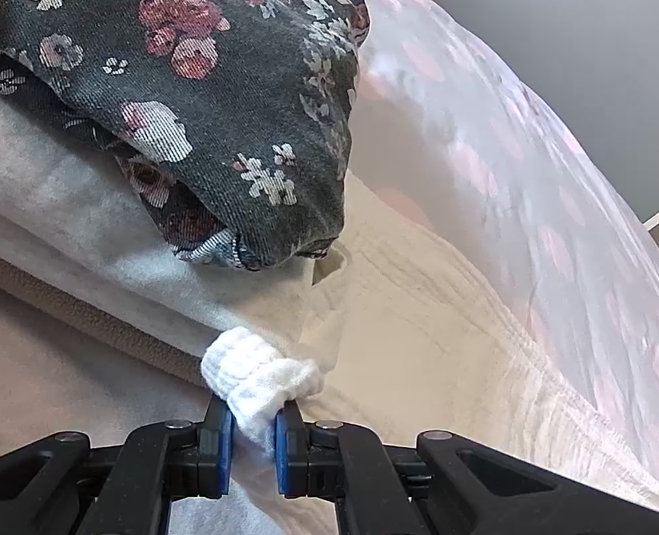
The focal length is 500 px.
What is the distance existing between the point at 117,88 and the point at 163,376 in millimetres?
121

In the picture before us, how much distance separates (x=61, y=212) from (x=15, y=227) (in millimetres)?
24

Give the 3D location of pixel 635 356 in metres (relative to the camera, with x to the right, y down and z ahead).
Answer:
(0.410, 0.110, 0.560)

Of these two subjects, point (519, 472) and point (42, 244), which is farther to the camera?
point (42, 244)

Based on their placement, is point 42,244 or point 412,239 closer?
point 42,244

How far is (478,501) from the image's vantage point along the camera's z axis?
0.070m

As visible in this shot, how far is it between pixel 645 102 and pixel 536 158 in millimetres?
1268

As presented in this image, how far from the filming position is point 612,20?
1.350m

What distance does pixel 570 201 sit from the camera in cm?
67.6

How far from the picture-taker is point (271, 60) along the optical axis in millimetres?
133

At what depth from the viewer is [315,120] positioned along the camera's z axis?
140 mm

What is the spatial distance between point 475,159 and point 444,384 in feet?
0.955

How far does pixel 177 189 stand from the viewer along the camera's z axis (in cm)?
12.1

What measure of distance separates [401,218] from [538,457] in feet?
0.658

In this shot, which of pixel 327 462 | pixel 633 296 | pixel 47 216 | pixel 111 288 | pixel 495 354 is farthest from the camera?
pixel 633 296

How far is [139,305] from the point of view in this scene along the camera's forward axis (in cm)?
14.8

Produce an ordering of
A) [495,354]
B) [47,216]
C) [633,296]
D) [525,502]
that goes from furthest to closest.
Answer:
1. [633,296]
2. [495,354]
3. [47,216]
4. [525,502]

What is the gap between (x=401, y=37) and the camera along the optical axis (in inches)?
23.10

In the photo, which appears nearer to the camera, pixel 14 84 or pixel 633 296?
pixel 14 84

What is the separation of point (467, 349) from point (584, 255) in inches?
14.66

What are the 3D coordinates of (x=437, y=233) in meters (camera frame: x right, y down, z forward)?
(0.083, -0.026, 0.372)

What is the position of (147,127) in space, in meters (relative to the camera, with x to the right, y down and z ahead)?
(-0.041, -0.033, 0.106)

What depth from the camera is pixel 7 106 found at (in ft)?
0.361
